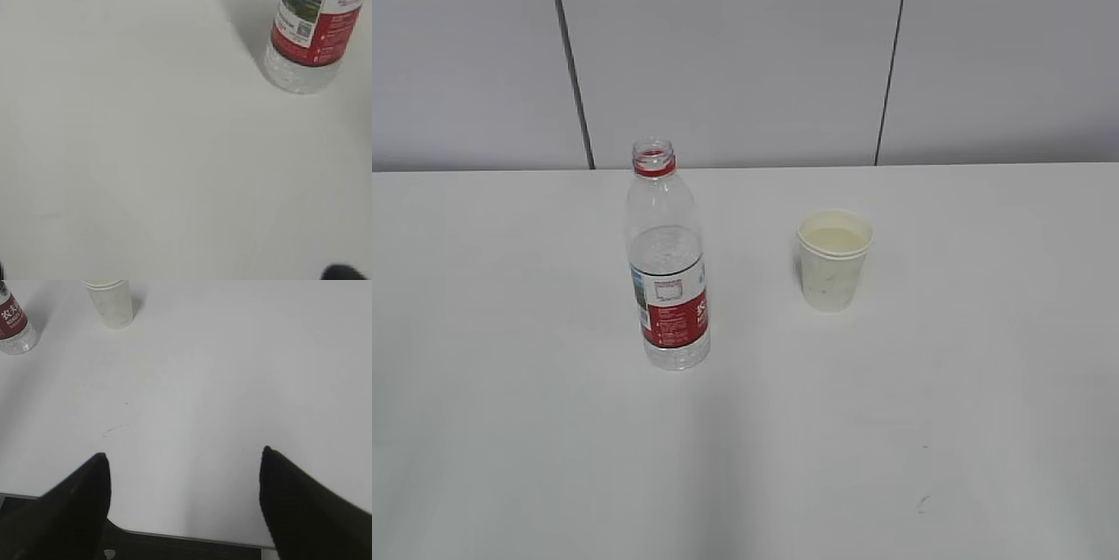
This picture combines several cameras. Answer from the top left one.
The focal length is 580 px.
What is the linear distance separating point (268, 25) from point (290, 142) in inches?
5.72

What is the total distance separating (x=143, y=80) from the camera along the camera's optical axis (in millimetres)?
485

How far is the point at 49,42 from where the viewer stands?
511 millimetres

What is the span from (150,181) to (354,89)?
0.198m

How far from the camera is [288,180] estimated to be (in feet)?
1.398

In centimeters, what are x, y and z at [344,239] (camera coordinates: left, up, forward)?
(-10.5, -6.6, 39.6)

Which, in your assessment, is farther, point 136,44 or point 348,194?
point 136,44

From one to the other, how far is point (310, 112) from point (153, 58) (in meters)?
0.141

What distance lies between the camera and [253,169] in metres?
0.431

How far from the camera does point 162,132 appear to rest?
44.8 cm

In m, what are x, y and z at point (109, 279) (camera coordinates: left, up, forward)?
(0.048, -0.088, 0.364)

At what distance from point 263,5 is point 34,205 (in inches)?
11.98

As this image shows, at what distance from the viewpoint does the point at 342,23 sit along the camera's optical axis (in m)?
0.430

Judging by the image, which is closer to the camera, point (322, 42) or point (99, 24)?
point (322, 42)

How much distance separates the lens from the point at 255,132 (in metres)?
0.455

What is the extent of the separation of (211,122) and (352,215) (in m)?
0.126

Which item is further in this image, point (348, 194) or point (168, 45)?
point (168, 45)

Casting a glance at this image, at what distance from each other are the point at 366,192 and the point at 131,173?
16.8cm

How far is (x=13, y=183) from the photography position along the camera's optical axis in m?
0.406

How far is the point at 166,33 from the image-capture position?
52.9cm

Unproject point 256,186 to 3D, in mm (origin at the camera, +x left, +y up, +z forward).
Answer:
(-51, -34, 420)
